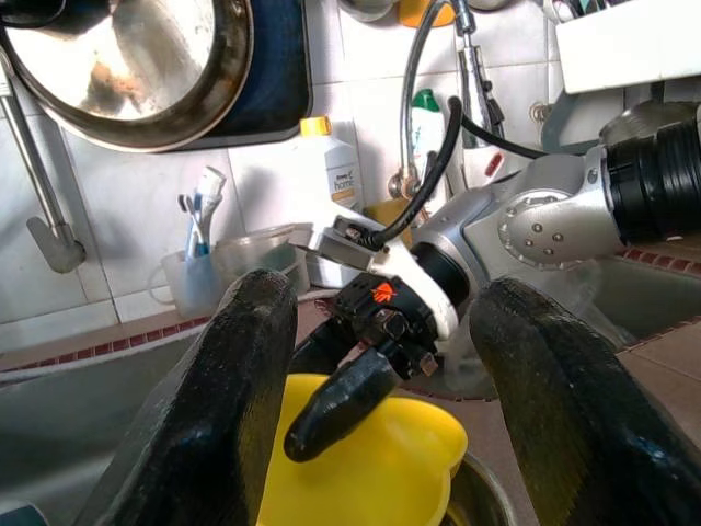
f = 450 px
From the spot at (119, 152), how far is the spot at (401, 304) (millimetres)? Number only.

467

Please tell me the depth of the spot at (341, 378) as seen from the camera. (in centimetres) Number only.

22.5

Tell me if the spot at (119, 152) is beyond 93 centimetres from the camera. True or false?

false

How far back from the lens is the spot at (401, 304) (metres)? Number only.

0.248

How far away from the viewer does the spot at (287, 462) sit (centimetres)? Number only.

22.5

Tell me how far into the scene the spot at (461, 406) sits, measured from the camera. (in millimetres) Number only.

316

